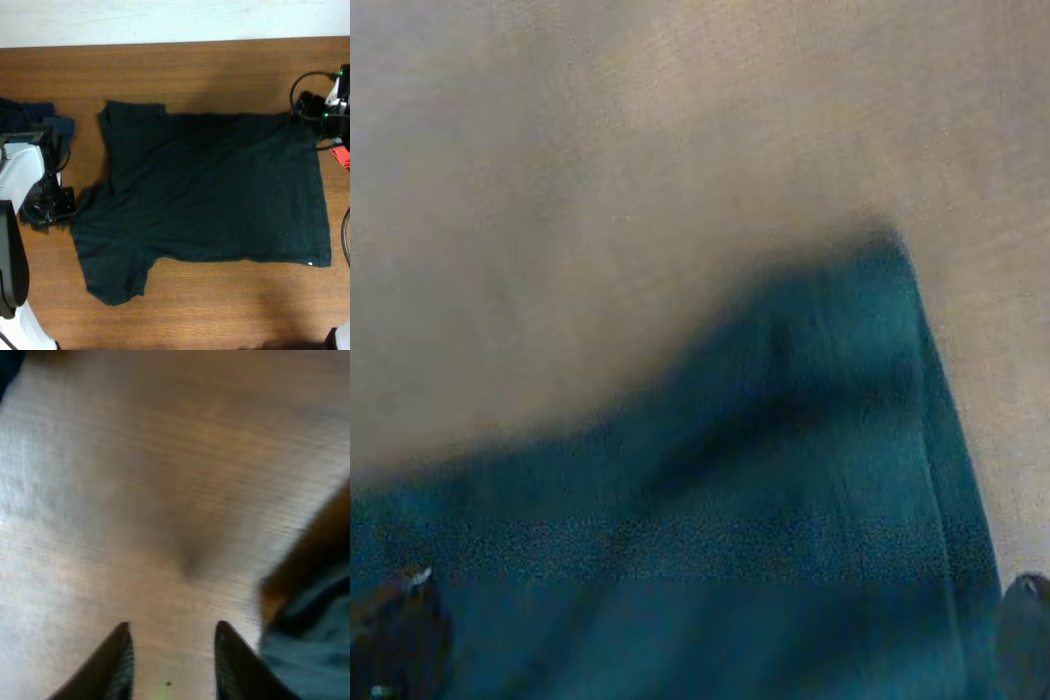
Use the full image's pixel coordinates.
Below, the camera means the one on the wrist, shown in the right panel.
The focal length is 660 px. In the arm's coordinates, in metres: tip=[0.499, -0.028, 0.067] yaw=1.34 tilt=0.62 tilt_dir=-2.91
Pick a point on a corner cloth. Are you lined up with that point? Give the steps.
Corner cloth: at (768, 507)
Going straight down, the gripper lands at: (809, 539)
Gap right in the image ≈ -0.010 m
Gap up in the image ≈ 0.007 m
Image right, in the arm's axes = (cos(yaw), sin(yaw)) = (cos(1.34), sin(1.34)) = (0.229, 0.973)
Image up, in the arm's axes = (-sin(yaw), cos(yaw)) = (-0.973, 0.229)
Move = gap right × image right + gap up × image up = -0.010 × (0.229, 0.973) + 0.007 × (-0.973, 0.229) = (-0.009, -0.008) m
Target = tip + move = (0.499, -0.028) + (-0.009, -0.008) = (0.490, -0.036) m
Distance to move = √((-0.009)² + (-0.008)²) = 0.012 m
Lined up (within 0.02 m)? 0.012 < 0.02, so yes
